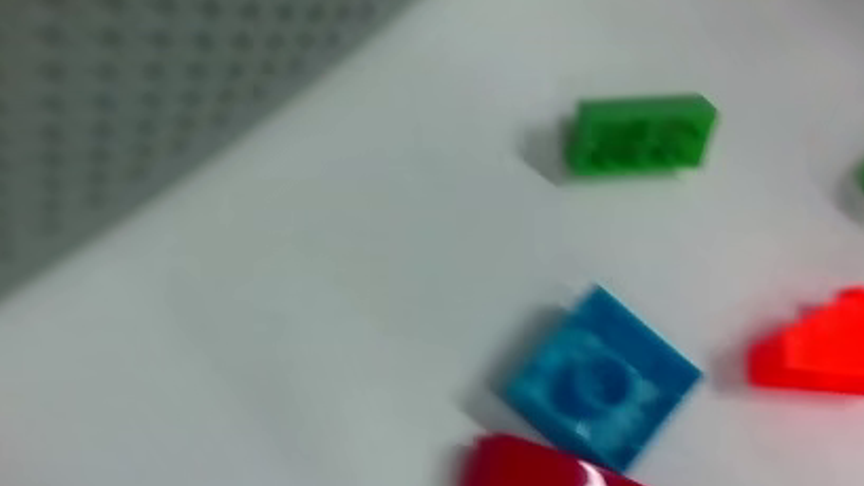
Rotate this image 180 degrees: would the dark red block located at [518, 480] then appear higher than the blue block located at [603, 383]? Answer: yes
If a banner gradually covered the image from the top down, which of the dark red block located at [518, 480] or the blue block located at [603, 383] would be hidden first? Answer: the blue block
